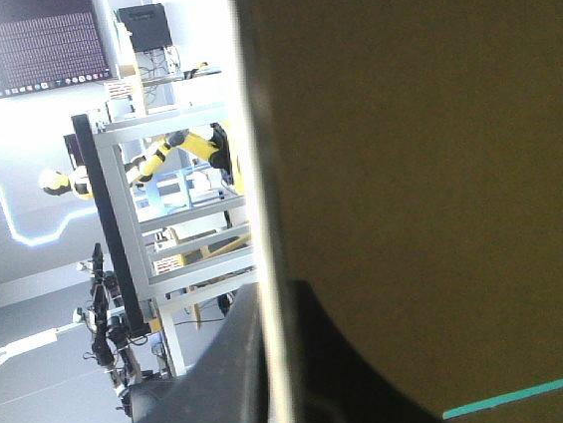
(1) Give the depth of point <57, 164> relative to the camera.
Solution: 16 feet, roughly.
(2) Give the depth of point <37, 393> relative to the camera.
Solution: 14 feet, roughly.
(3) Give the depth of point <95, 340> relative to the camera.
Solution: 11 feet, roughly.
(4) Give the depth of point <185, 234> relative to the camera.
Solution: 11 feet, roughly.
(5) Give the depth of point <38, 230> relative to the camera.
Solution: 17 feet, roughly.
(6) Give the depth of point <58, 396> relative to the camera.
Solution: 14 feet, roughly.
